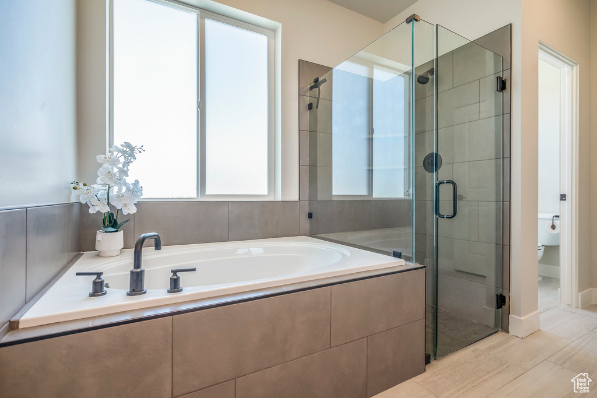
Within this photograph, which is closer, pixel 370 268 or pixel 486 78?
pixel 370 268

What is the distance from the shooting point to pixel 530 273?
204cm

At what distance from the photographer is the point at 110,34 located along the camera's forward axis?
76.1 inches

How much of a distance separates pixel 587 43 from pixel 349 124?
2333mm

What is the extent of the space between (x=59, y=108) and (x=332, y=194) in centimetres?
176

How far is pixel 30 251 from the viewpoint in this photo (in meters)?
0.98

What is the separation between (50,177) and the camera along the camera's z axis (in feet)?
4.11

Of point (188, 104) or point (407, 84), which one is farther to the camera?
point (188, 104)

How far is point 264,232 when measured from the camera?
234cm

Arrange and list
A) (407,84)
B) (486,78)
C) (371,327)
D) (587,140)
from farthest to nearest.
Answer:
1. (587,140)
2. (486,78)
3. (407,84)
4. (371,327)

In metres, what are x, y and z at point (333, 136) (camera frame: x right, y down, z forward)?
(0.28, -0.50, 2.36)

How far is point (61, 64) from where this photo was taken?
1.44 metres

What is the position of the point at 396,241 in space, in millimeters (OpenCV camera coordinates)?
(574, 250, 1736)

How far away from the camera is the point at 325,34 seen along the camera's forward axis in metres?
2.65

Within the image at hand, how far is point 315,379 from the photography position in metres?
1.21

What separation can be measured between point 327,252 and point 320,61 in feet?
5.56

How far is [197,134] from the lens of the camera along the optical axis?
7.25ft

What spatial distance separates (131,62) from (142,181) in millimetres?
807

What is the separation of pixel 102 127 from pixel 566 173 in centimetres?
355

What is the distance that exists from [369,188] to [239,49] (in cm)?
154

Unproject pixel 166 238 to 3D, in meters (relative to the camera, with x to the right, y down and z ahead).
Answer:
(-0.89, 0.27, 1.99)

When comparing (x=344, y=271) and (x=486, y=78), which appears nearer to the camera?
(x=344, y=271)

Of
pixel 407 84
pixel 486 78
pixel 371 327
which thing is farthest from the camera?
pixel 486 78
